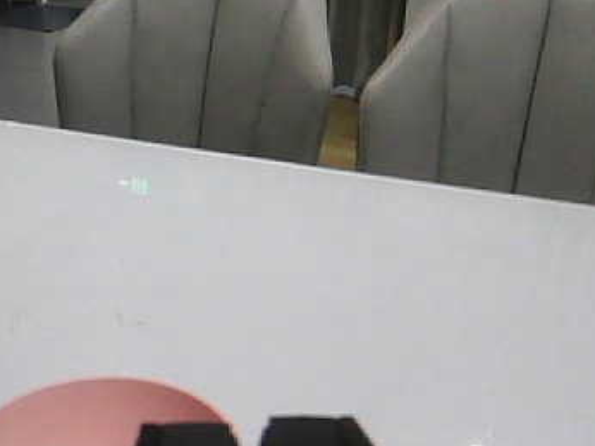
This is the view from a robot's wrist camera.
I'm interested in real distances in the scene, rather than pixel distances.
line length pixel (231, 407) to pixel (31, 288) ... 21.4 centimetres.
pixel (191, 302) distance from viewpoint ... 65.0 centimetres.
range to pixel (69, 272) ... 67.8 centimetres.
